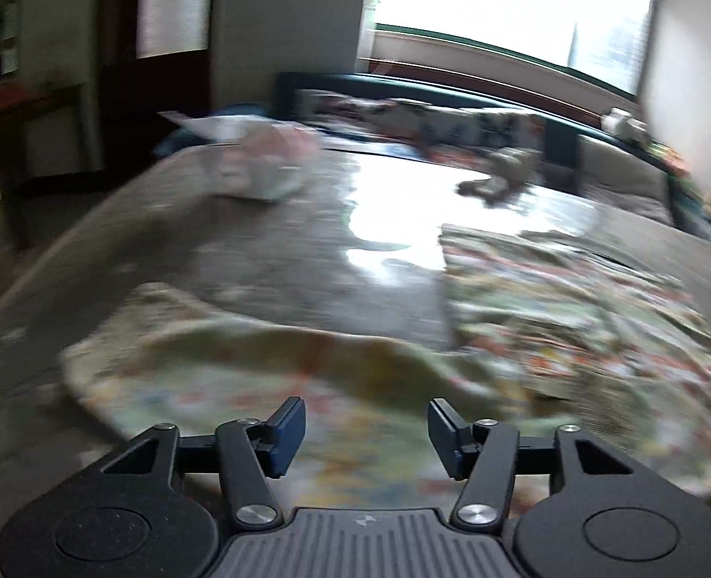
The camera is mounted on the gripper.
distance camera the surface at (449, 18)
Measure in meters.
The depth is 2.023 m.
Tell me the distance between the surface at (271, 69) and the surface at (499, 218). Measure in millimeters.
1729 mm
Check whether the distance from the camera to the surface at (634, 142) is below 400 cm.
Yes
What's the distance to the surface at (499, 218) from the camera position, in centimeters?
Roughly 42.2 cm.
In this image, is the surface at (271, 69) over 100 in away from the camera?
No
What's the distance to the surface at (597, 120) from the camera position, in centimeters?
The depth is 183.5 cm.
